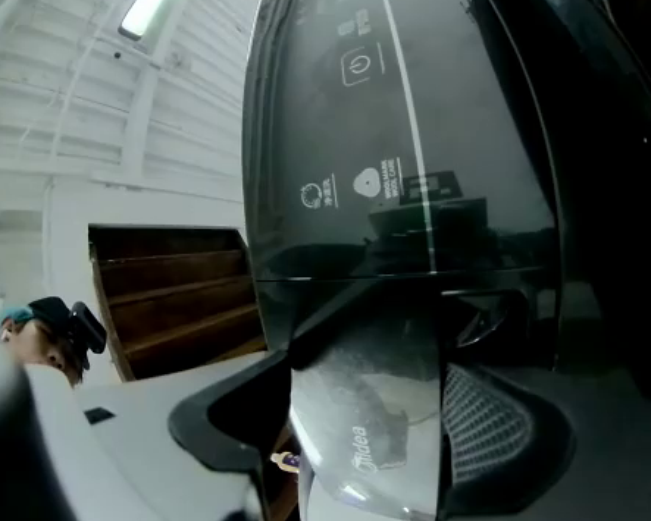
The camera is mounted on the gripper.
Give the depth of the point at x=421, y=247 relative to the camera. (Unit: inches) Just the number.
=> 2.7
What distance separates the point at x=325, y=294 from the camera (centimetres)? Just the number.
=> 9.0
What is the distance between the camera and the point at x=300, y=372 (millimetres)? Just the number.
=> 102
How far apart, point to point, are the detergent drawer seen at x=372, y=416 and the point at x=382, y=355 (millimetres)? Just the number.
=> 33
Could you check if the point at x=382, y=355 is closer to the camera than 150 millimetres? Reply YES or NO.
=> YES
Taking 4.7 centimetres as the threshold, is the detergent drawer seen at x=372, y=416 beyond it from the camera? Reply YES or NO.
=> YES
